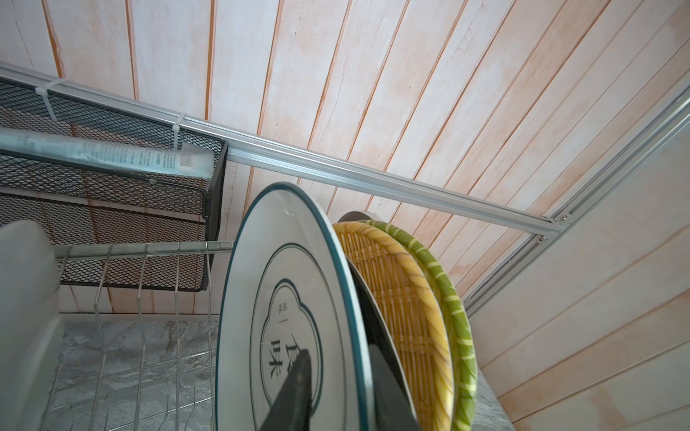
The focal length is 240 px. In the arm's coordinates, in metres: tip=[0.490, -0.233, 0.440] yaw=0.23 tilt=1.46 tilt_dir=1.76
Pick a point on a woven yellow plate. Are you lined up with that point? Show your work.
Woven yellow plate: at (422, 362)
Going straight down, the gripper lands at: (332, 367)
Error right in the image ≈ 0.047 m
Error up in the image ≈ 0.012 m
Image right, in the arm's axes = (cos(yaw), sin(yaw)) = (cos(0.23), sin(0.23)) = (0.974, 0.228)
Image up, in the arm's axes = (-sin(yaw), cos(yaw)) = (-0.228, 0.974)
Move = error right × image right + error up × image up = 0.047 × (0.974, 0.228) + 0.012 × (-0.228, 0.974) = (0.043, 0.022) m
Goal = tip + move = (0.490, -0.233) + (0.043, 0.022) = (0.533, -0.211) m
Distance to move = √(0.043² + 0.022²) = 0.048 m
Lined up (within 0.02 m)? 0.048 ≥ 0.02, so no
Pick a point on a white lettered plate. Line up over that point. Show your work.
White lettered plate: at (291, 306)
Going straight down, the gripper lands at: (332, 367)
Error right in the image ≈ -0.020 m
Error up in the image ≈ 0.033 m
Image right, in the arm's axes = (cos(yaw), sin(yaw)) = (cos(0.23), sin(0.23)) = (0.974, 0.228)
Image up, in the arm's axes = (-sin(yaw), cos(yaw)) = (-0.228, 0.974)
Move = error right × image right + error up × image up = -0.020 × (0.974, 0.228) + 0.033 × (-0.228, 0.974) = (-0.027, 0.028) m
Goal = tip + move = (0.490, -0.233) + (-0.027, 0.028) = (0.463, -0.205) m
Distance to move = √((-0.027)² + 0.028²) = 0.039 m
Lined up to begin with (within 0.02 m)? 0.039 ≥ 0.02, so no
